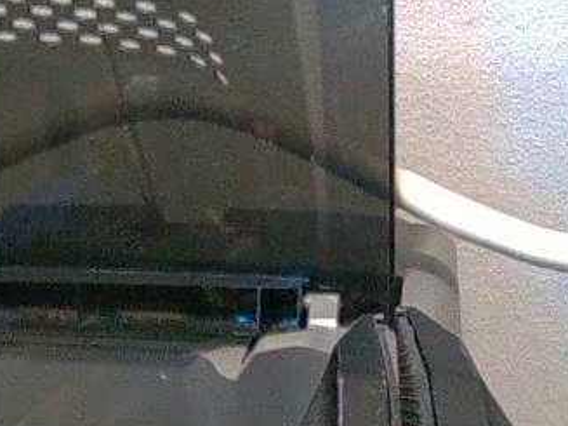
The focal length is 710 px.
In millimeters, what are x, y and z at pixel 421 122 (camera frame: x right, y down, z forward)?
(85, -56, 433)

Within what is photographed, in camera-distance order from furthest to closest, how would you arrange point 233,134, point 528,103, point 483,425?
1. point 528,103
2. point 233,134
3. point 483,425

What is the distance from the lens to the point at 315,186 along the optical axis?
29.5cm

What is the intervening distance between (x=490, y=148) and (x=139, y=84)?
0.228 meters

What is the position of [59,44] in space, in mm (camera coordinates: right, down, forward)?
(-101, -76, 323)

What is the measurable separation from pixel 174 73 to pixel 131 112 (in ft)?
0.081

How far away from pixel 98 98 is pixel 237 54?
0.208 feet

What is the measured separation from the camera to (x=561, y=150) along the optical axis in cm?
42.2

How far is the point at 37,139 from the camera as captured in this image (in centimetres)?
31.8

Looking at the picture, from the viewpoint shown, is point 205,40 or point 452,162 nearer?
point 205,40

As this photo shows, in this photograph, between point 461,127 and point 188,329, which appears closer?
point 188,329

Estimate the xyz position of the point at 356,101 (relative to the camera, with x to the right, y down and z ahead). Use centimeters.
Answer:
(3.1, -4.7, 29.8)

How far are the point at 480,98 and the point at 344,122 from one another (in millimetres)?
159

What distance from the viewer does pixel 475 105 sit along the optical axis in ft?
1.389

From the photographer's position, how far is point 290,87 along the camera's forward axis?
0.298 meters

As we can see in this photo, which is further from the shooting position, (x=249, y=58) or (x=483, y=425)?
(x=249, y=58)

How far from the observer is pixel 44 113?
0.315 metres

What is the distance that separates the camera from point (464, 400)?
0.083 meters

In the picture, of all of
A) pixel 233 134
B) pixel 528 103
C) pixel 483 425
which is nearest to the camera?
pixel 483 425

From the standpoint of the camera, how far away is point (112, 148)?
0.311 meters

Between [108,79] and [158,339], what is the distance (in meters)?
0.116

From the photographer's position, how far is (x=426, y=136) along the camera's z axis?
17.12 inches

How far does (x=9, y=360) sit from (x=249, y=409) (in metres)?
0.121
